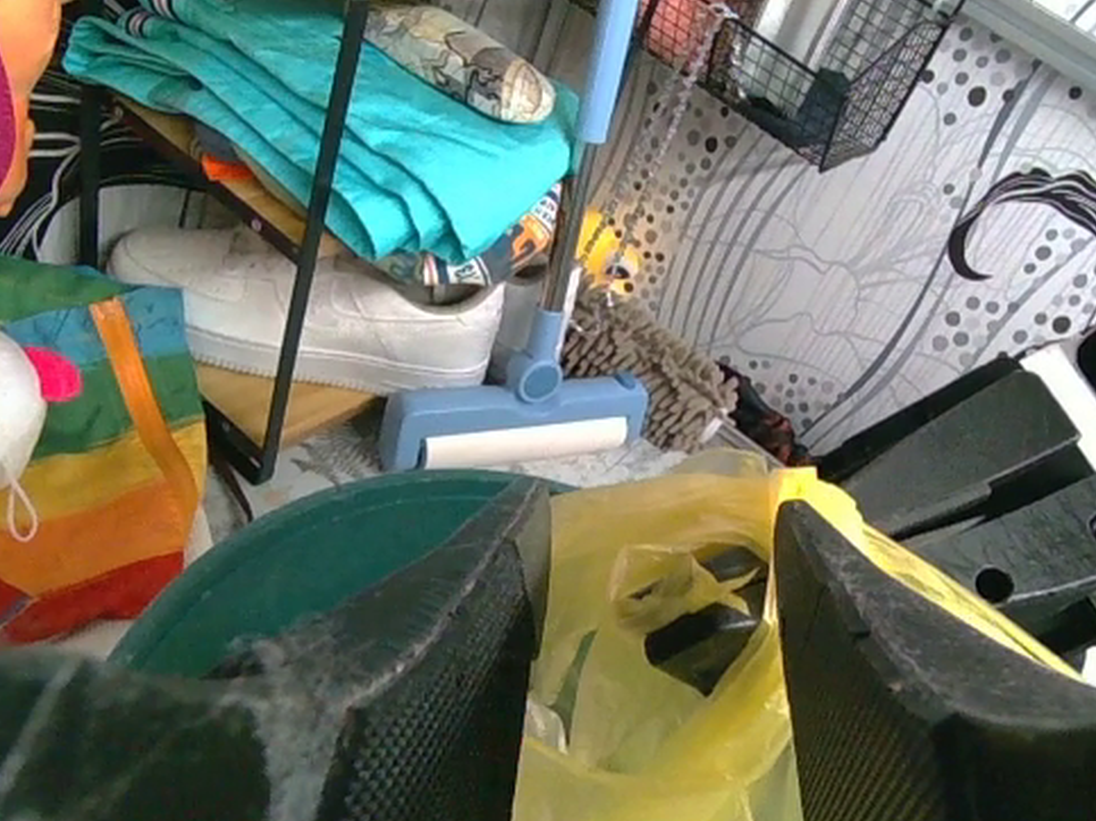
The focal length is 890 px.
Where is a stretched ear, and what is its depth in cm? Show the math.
Position in the image: (62, 384)
Opposite edges: (46, 349), (67, 399)
Size in pixels = sqrt((67 - 46)^2 + (399 - 349)^2) = 54 px
Real size ≈ 3.2 cm
Distance = focal length * real size / size in pixels = 890 * 3.2 / 54 = 52.7 cm
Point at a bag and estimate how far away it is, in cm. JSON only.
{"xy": [112, 481], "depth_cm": 53.8}
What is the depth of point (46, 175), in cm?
61.0
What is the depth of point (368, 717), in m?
0.062
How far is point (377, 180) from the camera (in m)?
0.515
